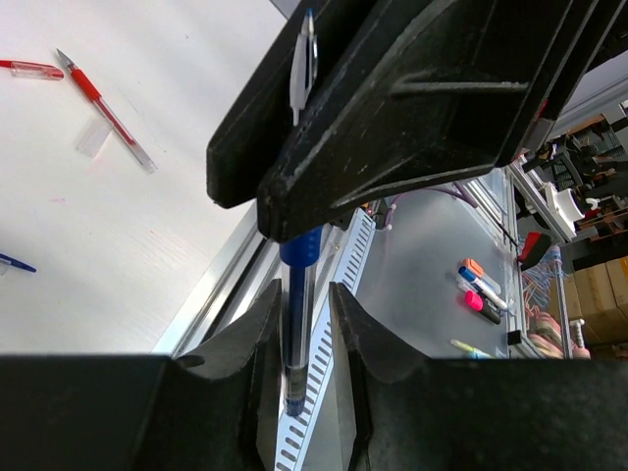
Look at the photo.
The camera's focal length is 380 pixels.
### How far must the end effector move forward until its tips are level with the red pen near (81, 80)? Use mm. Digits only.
252

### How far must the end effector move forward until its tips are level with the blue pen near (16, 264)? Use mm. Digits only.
74

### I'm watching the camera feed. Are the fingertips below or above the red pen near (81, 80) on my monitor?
below

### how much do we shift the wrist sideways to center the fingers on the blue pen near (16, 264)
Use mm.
207 to the left

